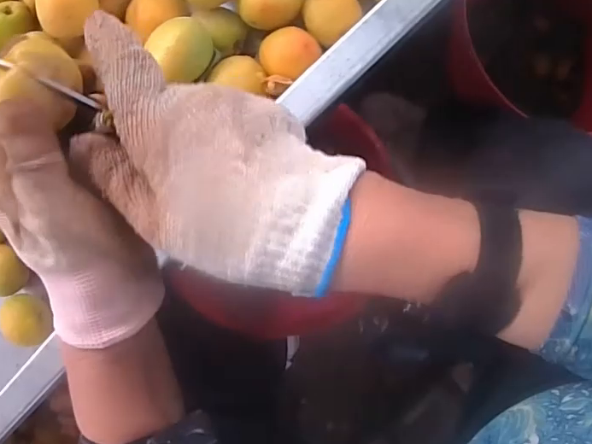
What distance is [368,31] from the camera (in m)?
0.303

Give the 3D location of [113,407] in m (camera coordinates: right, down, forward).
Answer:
(-0.091, 0.094, 0.243)

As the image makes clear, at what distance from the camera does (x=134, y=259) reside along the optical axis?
0.242m

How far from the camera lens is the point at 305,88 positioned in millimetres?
306

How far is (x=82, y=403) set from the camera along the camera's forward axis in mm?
247

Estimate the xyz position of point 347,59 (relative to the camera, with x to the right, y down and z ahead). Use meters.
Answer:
(0.031, -0.097, 0.305)

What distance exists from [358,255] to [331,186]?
0.031 meters

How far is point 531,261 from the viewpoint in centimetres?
21.8

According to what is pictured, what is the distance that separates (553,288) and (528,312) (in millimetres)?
16

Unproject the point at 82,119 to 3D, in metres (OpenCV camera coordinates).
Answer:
(-0.099, -0.047, 0.229)

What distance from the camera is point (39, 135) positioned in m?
0.209

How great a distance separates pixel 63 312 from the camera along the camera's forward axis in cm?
23.0

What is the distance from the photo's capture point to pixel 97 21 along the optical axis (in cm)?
23.1

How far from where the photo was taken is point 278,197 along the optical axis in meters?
0.214
